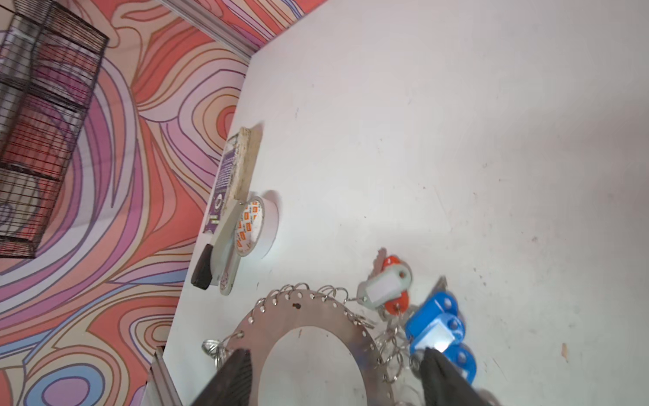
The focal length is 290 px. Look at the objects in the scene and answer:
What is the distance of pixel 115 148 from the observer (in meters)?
0.63

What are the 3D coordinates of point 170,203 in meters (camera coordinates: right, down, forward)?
(-0.363, 0.000, 0.697)

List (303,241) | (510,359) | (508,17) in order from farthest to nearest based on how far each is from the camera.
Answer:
(303,241), (508,17), (510,359)

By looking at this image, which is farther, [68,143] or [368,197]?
[68,143]

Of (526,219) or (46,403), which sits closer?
(526,219)

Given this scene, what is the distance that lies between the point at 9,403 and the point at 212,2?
848 mm

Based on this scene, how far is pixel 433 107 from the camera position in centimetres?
27.8

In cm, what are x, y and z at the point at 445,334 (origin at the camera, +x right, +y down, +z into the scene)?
(8.4, 8.6, 20.1)

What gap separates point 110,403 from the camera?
2.112 feet

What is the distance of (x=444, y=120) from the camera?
26.5cm

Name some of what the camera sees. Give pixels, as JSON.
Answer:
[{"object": "keyring", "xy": [319, 314]}]

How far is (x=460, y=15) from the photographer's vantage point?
28.4 cm

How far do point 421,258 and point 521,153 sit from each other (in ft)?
0.35

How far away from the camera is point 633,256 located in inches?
6.01

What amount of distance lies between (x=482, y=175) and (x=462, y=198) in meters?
0.02

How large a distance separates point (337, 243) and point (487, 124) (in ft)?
0.60

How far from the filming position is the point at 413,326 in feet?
0.71

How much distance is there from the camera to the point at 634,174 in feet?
0.53
